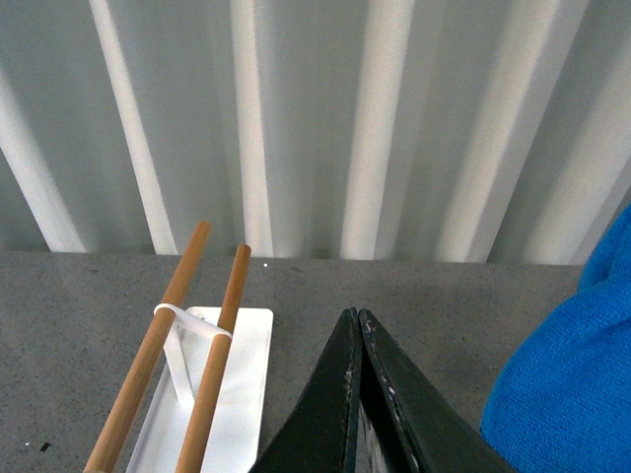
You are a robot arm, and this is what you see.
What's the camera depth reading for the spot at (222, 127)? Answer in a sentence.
The spot at (222, 127) is at a depth of 20.8 inches.
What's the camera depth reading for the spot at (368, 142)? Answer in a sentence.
The spot at (368, 142) is at a depth of 19.2 inches.
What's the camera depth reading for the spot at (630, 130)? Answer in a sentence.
The spot at (630, 130) is at a depth of 18.5 inches.
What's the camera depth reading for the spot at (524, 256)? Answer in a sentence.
The spot at (524, 256) is at a depth of 25.0 inches.
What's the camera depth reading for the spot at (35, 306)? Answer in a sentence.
The spot at (35, 306) is at a depth of 19.3 inches.
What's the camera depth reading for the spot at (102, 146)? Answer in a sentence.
The spot at (102, 146) is at a depth of 20.9 inches.
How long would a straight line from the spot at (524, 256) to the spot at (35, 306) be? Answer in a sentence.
From the spot at (524, 256) to the spot at (35, 306) it is 27.9 inches.
